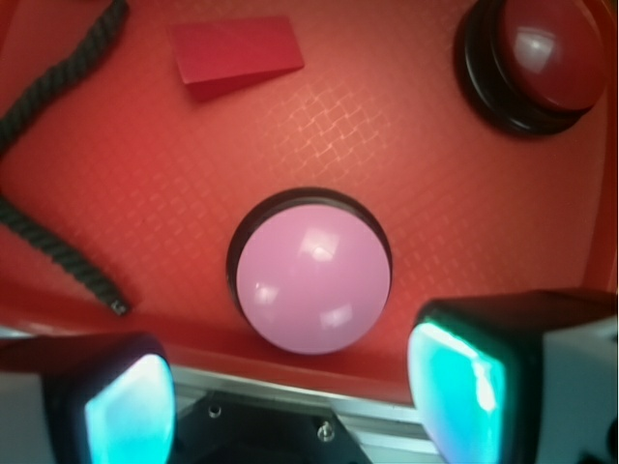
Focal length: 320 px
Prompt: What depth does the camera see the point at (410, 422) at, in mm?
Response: 174 mm

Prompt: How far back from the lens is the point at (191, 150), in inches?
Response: 6.7 in

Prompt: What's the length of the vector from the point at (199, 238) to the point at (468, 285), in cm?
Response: 15.5 cm

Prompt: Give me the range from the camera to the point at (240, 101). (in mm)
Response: 168 mm

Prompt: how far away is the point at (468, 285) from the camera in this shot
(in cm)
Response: 18.1 cm

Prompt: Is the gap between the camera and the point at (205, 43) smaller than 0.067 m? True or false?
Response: false

